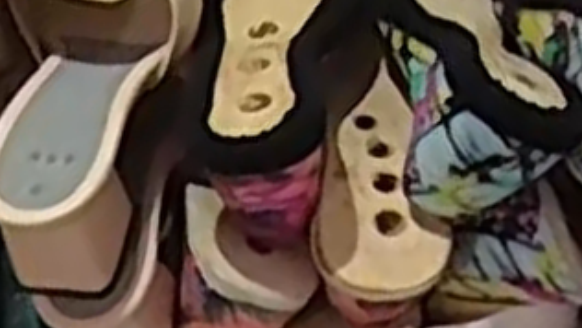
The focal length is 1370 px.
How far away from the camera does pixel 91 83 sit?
1.999ft

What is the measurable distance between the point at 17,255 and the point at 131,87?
0.293 ft

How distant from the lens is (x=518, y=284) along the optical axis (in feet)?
2.043

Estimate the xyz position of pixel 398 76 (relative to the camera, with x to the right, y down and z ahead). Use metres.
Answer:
(0.054, -0.044, 0.685)

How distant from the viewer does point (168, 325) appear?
0.643m

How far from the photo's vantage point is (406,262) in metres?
0.595

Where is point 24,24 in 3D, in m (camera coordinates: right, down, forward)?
(-0.125, -0.065, 0.640)

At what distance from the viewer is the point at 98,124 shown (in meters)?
0.581

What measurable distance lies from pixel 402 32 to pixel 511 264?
0.401 ft

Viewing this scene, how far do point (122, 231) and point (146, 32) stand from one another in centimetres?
9.6

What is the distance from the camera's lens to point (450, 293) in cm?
65.1

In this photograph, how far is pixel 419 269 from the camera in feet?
1.943

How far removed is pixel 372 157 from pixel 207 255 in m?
0.098

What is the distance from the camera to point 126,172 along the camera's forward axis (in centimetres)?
61.3

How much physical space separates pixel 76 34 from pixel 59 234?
11.4 cm

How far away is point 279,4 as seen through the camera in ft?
2.257

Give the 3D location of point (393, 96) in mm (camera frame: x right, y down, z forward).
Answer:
(51, -34, 691)
